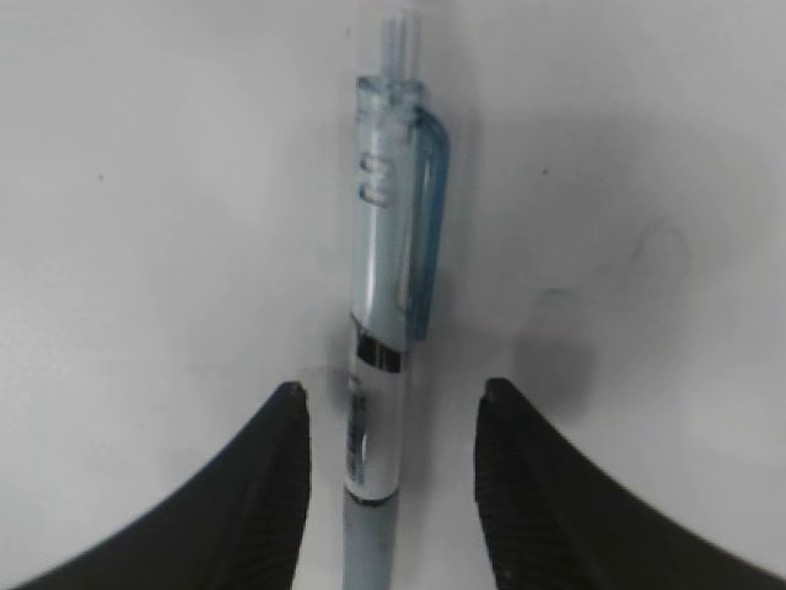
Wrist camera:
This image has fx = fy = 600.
gripper centering move for the pale blue pen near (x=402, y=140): 0.1 inches to the right / 2.1 inches up
